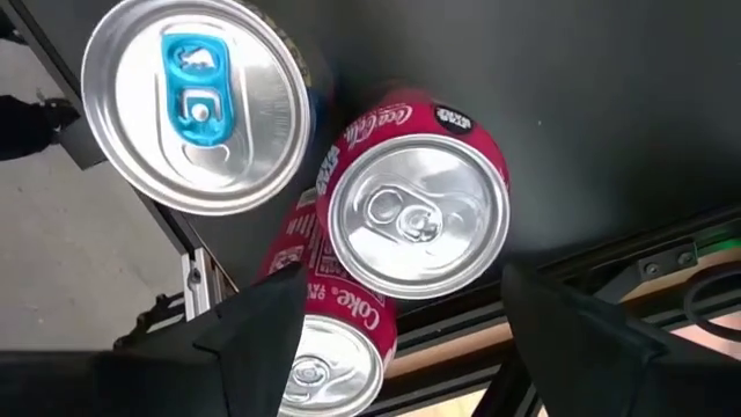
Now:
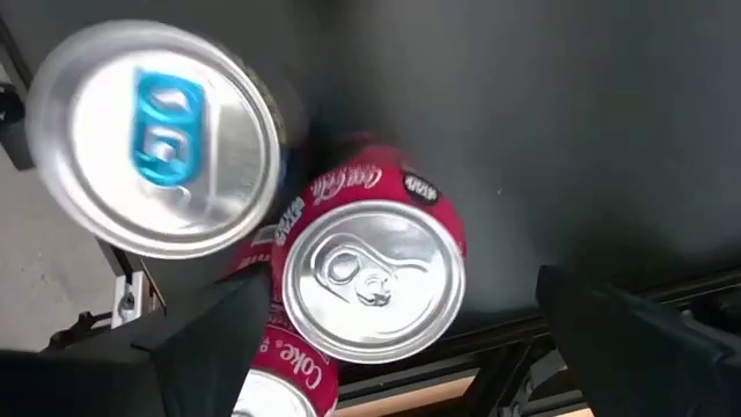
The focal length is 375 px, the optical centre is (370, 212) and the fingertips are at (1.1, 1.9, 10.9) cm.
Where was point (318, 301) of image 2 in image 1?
[367, 244]
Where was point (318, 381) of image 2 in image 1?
[377, 322]
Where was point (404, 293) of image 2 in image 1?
[449, 225]
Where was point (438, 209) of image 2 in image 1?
[474, 137]
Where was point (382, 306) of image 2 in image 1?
[429, 241]
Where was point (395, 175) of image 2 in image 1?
[426, 109]
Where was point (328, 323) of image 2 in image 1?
[379, 265]
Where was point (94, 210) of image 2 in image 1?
[144, 174]
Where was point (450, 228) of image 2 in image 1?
[489, 155]
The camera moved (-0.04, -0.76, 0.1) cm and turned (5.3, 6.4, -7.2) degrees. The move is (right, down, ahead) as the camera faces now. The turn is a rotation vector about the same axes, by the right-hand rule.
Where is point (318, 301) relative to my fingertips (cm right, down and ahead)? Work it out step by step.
Same point in image 1: (367, 244)
Lens distortion: small
Without the rotation = (367, 244) rotated by (-5.3, -6.4, 7.2) degrees = (318, 276)
Disparity in y = 276 - 301 = -25 px
Pixels from centre = 276 - 212 = 64 px
Depth = (focal length · move down - pixels from centre · move ahead) / disparity = (375 · (-0.76) - 64 · 0.1) / (-25) = (-285 - 6.4) / (-25) = -291.4 / (-25) = 11.7 cm
Right of the camera = (x - centre x) · depth / focal length = (318 - 370) · 11.7 / 375 = -1.6 cm
Down from the camera = (y - centre y) · depth / focal length = (301 - 212) · 11.7 / 375 = 2.8 cm
From the fingertips = (right, down, depth) - fingertips = (-1.6, 2.8, 11.7) - (1.1, 1.9, 10.9) = (-2.7, 0.9, 0.8) cm
Would the fingertips close on that exact spot? maybe
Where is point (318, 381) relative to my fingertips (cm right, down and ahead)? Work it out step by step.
Same point in image 1: (377, 322)
Lens distortion: small
Without the rotation = (377, 322) rotated by (-5.3, -6.4, 7.2) degrees = (318, 359)
Disparity in y = 359 - 381 = -22 px
Pixels from centre = 359 - 212 = 147 px
Depth = (focal length · move down - pixels from centre · move ahead) / disparity = (375 · (-0.76) - 147 · 0.1) / (-22) = (-285 - 14.7) / (-22) = -299.7 / (-22) = 13.6 cm
Right of the camera = (x - centre x) · depth / focal length = (318 - 370) · 13.6 / 375 = -1.9 cm
Down from the camera = (y - centre y) · depth / focal length = (381 - 212) · 13.6 / 375 = 6.1 cm
From the fingertips = (right, down, depth) - fingertips = (-1.9, 6.1, 13.6) - (1.1, 1.9, 10.9) = (-3.0, 4.2, 2.7) cm
Would the fingertips close on that exact spot? no
